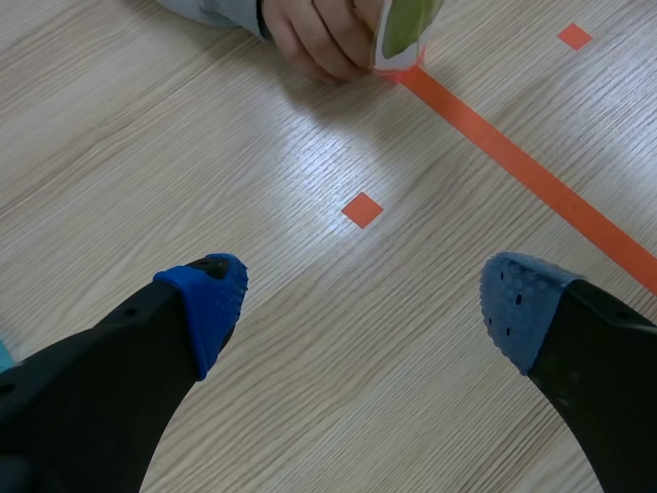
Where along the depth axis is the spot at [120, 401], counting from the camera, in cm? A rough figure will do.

8

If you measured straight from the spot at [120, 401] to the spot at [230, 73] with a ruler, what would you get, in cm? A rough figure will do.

29

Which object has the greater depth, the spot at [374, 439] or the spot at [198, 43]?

spot at [198, 43]

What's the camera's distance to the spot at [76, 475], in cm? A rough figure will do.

7

